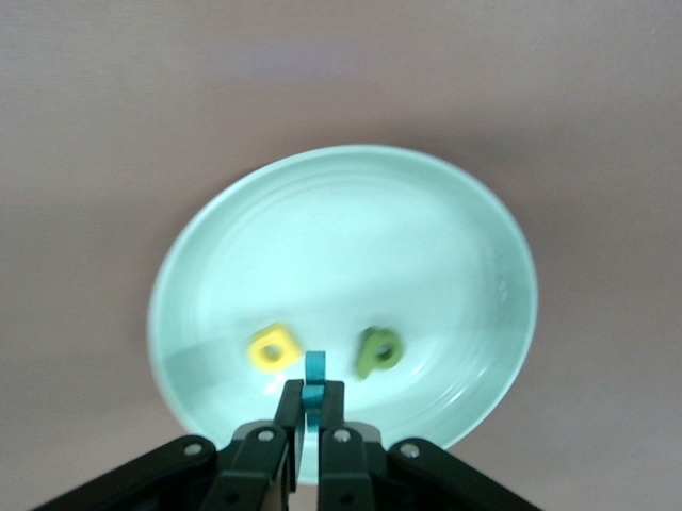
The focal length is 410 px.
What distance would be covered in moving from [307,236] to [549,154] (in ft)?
0.437

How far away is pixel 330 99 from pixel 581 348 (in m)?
0.220

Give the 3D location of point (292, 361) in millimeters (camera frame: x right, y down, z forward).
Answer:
(-29, 59, 232)

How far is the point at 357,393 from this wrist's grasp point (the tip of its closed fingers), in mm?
93

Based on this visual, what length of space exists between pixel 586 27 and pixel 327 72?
0.125m

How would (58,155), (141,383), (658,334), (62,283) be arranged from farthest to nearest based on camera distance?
1. (658,334)
2. (141,383)
3. (62,283)
4. (58,155)

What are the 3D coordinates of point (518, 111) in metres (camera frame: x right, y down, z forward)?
(0.087, -0.073, 0.204)

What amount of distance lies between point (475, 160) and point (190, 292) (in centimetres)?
15.9

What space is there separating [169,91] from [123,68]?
2.0 centimetres

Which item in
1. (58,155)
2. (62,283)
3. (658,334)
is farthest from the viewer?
(658,334)

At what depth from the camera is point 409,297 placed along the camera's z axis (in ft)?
0.758

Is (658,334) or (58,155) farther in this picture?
(658,334)

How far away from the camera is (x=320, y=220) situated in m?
0.207

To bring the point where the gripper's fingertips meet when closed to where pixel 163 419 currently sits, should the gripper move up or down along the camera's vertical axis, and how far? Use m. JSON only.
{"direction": "down", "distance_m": 0.039}

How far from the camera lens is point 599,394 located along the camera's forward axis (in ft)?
0.922

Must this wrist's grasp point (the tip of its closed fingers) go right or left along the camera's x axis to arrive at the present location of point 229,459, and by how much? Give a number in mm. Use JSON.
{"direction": "left", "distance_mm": 21}

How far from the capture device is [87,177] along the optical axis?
0.191 metres

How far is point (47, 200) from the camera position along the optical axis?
7.60 inches

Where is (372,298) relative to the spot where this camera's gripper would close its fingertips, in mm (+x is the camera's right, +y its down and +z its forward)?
(27, -37, 65)

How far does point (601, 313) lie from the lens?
25.6 cm

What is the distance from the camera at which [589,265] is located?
0.794 feet

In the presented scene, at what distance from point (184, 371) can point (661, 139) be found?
283 millimetres

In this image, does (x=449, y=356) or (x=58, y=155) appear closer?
(x=58, y=155)

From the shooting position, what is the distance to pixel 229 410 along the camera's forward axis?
0.778 ft

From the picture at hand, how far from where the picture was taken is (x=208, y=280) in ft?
0.681

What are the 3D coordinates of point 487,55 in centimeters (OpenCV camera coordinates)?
(6.8, -9.5, 19.3)
